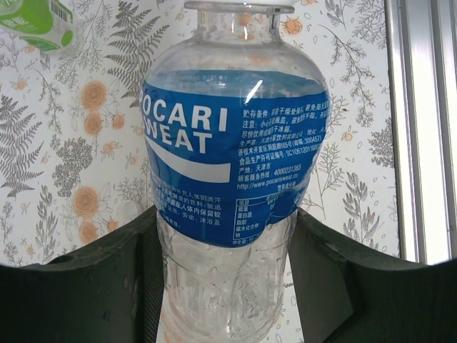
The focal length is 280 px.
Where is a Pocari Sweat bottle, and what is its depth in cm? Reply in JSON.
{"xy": [233, 100], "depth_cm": 7.1}
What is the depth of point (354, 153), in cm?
30.4
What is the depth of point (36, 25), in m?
0.328
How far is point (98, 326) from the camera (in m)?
0.072
